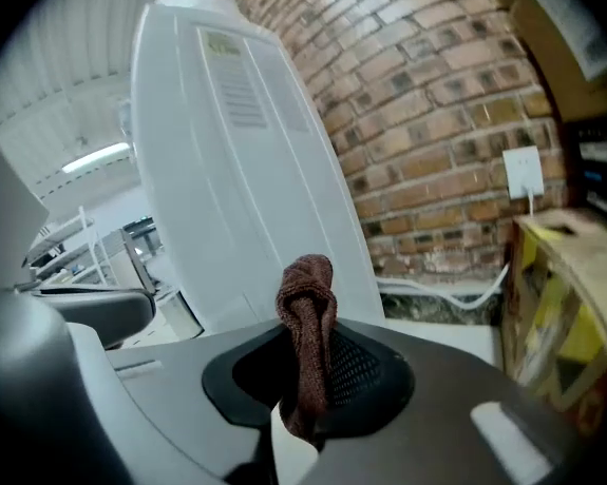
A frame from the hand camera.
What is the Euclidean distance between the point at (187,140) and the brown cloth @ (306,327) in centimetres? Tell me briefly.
About 17.1 centimeters.

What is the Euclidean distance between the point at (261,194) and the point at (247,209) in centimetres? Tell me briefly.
About 2.3 centimeters.

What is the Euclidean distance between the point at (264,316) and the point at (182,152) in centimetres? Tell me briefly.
About 16.6 centimeters.

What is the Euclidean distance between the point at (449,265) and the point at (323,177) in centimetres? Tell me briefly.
About 37.7 centimeters.

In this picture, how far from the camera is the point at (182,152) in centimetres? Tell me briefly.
Roughly 10.5 centimeters from the viewpoint.

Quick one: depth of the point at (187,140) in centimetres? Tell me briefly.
It's about 10.8 centimeters away.

